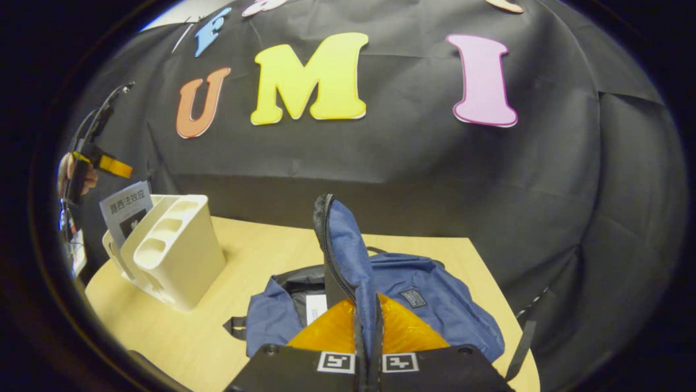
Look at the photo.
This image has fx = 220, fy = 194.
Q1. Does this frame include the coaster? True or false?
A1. False

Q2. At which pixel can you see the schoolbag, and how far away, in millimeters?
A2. (x=435, y=299), 304 mm

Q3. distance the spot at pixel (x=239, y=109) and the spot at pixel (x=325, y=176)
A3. Approximately 384 mm

